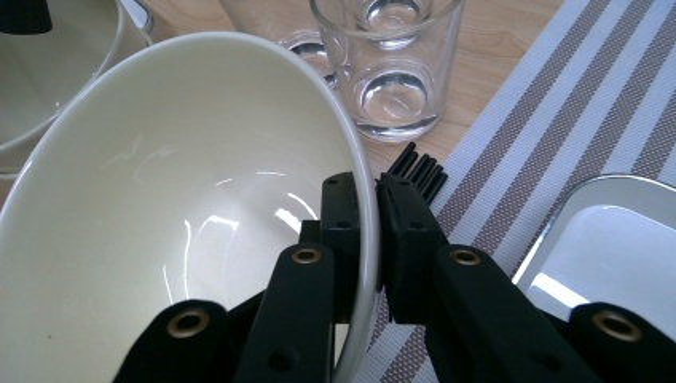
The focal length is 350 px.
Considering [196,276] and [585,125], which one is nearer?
[196,276]

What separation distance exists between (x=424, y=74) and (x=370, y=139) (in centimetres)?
6.2

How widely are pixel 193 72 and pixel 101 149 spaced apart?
0.139ft

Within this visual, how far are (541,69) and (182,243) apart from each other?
0.770ft

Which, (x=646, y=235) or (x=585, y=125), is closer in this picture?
(x=646, y=235)

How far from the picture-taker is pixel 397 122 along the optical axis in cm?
20.0

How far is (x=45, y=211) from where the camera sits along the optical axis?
106 mm

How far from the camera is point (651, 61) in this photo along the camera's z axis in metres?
0.21

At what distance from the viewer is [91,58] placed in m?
0.23

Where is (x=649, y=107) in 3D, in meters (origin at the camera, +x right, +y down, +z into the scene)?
(0.177, -0.047, 0.195)

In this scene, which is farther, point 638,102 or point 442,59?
point 638,102

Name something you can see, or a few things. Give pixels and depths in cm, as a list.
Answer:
- small white tray [606, 246]: 16.4 cm
- cream bowl [184, 208]: 14.3 cm

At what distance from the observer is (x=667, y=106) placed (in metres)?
0.19

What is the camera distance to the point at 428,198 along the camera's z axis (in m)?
0.19

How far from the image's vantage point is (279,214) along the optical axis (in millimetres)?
154

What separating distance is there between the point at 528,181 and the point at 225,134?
159mm

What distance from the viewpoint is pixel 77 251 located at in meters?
0.12

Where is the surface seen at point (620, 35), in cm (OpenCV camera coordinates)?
(18.4, -10.1, 22.3)
